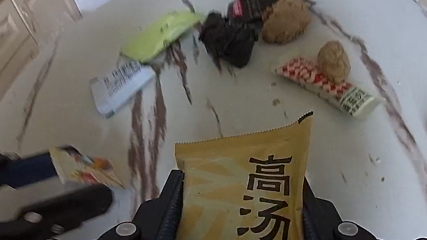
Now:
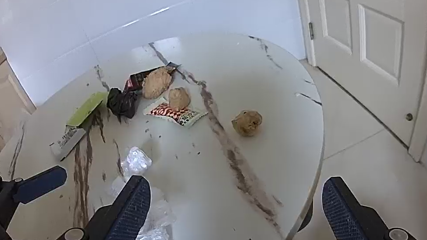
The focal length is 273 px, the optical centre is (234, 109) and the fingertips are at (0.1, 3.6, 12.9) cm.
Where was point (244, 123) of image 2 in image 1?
out of view
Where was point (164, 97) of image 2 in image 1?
[300, 48]
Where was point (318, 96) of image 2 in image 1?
out of view
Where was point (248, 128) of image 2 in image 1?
out of view
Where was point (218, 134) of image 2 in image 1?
[408, 149]
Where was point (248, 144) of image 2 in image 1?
out of view
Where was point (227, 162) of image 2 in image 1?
out of view
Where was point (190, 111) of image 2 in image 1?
[357, 88]
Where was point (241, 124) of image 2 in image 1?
out of view
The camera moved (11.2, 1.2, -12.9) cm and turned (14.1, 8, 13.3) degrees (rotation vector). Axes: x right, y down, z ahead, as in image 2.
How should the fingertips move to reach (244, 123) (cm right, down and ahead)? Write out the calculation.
Match in image 1: out of view, so can't triangulate
Depth ~ 25.6 cm
Right of the camera = (x - centre x) * depth / focal length = (244 - 234) * 25.6 / 273 = 0.9 cm
Down from the camera = (y - centre y) * depth / focal length = (123 - 109) * 25.6 / 273 = 1.3 cm
From the fingertips = (right, down, depth) - fingertips = (0.9, 1.3, 25.6) - (0.1, 3.6, 12.9) = (0.8, -2.3, 12.7) cm
Between the fingers? no
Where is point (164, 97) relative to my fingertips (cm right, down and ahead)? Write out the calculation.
Match in image 1: (300, 48)
Lens distortion: small
With the camera's turn undone = (300, 48) rotated by (-14.1, -8, -13.3) degrees = (252, 108)
Shift in x = 252 - 164 = 88 px
Pixels from centre = 252 - 234 = 18 px
Depth = (focal length * move right - pixels from centre * move ahead) / shift = (273 * 11.2 - 18 * (-12.9)) / 88 = (3057.6 - (-232.2)) / 88 = 3289.8 / 88 = 37.4 cm
Right of the camera ~ -9.9 cm
Down from the camera ~ -1.8 cm
From the fingertips = (right, down, depth) - fingertips = (-9.9, -1.8, 37.4) - (0.1, 3.6, 12.9) = (-10.0, -5.4, 24.5) cm
Between the fingers? no
